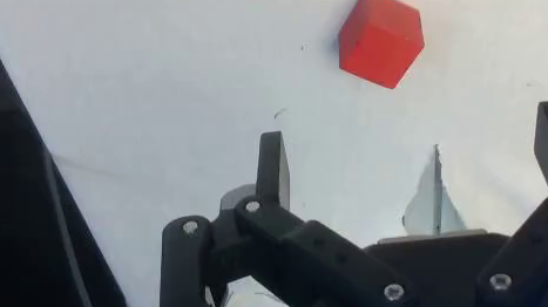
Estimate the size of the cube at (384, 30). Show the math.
True span ≈ 6.6 cm
Opposite edges: (361, 78), (400, 1)
Span in pixels = √((400 - 361)² + (78 - 1)²) = 86 px
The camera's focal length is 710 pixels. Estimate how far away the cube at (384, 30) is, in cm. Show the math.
Depth = focal length · true span / span in pixels = 710 · 6.6 / 86 = 54.5 cm
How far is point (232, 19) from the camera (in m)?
0.585
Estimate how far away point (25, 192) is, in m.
1.523
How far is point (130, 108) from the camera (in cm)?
65.7
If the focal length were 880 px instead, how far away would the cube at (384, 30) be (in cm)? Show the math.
Depth = focal length · true span / span in pixels = 880 · 6.6 / 86 = 67.5 cm
